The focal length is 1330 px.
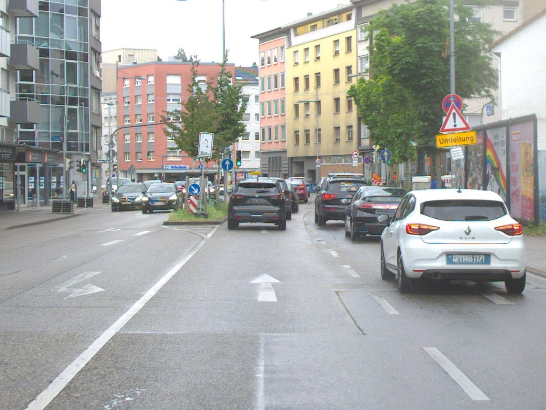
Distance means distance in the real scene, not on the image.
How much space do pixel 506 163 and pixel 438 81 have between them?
3506 millimetres

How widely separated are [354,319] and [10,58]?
169 ft

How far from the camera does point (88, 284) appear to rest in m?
19.0

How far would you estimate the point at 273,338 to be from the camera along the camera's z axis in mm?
13076

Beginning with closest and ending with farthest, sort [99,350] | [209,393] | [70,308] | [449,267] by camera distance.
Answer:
[209,393] < [99,350] < [70,308] < [449,267]

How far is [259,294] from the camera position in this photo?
59.7ft

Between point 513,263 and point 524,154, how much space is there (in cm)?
1962

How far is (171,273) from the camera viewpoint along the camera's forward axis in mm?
21767

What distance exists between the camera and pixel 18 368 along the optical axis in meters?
10.7

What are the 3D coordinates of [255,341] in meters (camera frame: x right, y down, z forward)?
(-0.16, 1.30, 12.75)

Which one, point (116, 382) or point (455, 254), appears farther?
point (455, 254)

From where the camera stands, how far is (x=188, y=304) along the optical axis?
16842 mm

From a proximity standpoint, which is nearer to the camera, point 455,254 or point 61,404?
point 61,404

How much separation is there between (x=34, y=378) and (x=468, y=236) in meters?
8.58

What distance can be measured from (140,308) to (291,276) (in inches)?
227

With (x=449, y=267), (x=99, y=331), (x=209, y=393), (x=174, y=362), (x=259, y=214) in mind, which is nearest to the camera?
(x=209, y=393)

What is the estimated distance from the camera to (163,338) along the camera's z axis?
1267 centimetres

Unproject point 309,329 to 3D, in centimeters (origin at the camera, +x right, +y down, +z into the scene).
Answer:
(37, 128, 1375)

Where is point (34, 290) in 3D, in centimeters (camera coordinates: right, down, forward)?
(-327, 116, 1821)

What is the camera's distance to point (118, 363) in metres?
11.0

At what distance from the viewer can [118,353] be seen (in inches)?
460

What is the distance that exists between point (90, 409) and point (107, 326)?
4.97 metres

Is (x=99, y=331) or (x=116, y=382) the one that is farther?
(x=99, y=331)
